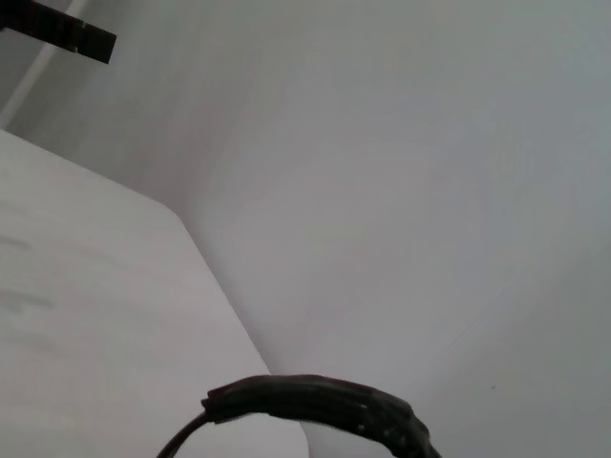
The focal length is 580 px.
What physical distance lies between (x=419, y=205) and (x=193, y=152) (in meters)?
0.367

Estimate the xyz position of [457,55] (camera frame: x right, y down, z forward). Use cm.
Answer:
(14.0, -16.8, 56.0)

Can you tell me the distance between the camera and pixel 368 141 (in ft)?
1.946

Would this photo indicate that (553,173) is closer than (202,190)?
Yes

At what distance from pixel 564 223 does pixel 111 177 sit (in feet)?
2.228

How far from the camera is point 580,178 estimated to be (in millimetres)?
449

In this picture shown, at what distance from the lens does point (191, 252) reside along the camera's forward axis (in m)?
0.667

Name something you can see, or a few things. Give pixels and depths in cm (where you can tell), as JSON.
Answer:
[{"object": "handle", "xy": [326, 403]}, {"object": "pale wall", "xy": [430, 190], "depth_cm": 52.9}]

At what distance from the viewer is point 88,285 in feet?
1.505

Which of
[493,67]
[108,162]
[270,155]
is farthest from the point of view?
[108,162]

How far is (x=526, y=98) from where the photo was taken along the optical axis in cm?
50.0

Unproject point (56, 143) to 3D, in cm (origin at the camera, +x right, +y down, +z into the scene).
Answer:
(-45.6, -15.5, 104.4)

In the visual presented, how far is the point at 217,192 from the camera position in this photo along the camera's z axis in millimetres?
718

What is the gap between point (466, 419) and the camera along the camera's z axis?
1.451 feet

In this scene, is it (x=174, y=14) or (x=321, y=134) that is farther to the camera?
(x=174, y=14)

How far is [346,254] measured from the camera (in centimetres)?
56.3

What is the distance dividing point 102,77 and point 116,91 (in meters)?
0.073

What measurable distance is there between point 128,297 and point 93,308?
5.1cm
